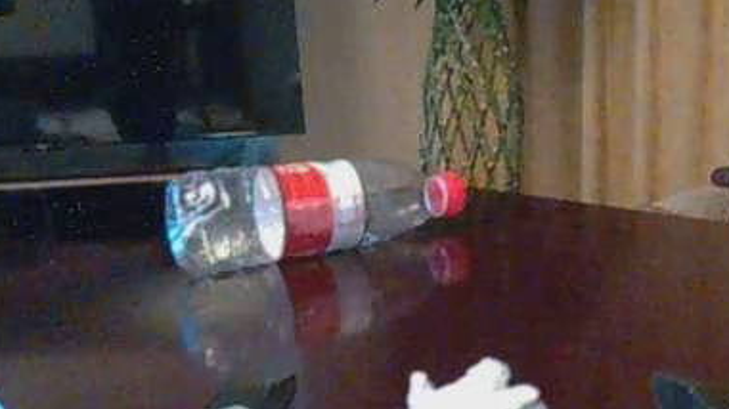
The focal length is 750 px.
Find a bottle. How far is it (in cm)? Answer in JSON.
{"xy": [238, 218], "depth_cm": 46.7}
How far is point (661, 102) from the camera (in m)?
2.418
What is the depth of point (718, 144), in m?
2.331
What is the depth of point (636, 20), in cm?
240.3
